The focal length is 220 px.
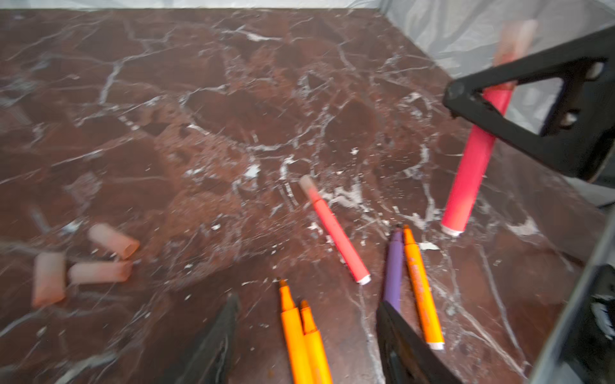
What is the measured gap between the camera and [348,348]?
20.4 centimetres

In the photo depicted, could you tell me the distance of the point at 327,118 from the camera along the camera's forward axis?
355 mm

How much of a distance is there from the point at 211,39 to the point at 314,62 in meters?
0.190

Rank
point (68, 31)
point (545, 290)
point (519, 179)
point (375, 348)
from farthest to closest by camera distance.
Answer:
point (519, 179), point (68, 31), point (545, 290), point (375, 348)

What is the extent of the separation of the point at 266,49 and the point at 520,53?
15.32 inches

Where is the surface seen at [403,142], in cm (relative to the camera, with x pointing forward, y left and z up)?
(37.1, -16.7, 7.8)

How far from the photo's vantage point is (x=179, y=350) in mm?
175

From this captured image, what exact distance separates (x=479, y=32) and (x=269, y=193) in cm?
65.5

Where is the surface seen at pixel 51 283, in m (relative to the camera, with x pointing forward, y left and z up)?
(0.170, 0.201, -0.068)

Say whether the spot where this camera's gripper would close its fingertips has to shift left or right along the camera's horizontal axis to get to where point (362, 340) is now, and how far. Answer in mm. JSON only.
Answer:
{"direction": "right", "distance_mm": 55}

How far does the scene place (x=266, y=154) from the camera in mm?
290

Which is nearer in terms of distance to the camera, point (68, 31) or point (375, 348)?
point (375, 348)

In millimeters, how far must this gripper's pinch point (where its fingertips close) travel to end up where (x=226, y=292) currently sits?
137

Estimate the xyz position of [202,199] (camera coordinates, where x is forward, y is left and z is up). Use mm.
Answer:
(240, 115, -9)

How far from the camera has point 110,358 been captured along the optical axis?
0.538ft

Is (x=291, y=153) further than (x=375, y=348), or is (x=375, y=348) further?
(x=291, y=153)

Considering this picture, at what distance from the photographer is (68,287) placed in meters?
0.177

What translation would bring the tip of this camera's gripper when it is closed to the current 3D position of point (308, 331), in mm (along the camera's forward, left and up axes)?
(100, -2, -67)

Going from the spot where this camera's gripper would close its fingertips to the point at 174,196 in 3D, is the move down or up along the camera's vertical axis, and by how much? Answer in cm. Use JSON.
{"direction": "up", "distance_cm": 4.5}

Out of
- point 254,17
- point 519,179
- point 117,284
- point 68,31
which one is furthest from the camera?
point 254,17

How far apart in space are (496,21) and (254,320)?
74.7cm

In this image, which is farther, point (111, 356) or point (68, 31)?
point (68, 31)

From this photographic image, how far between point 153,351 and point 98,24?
44.6cm

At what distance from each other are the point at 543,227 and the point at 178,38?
2.198 ft

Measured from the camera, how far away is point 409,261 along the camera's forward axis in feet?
0.833

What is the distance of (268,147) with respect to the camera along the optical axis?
0.297 metres

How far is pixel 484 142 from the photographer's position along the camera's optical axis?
141 millimetres
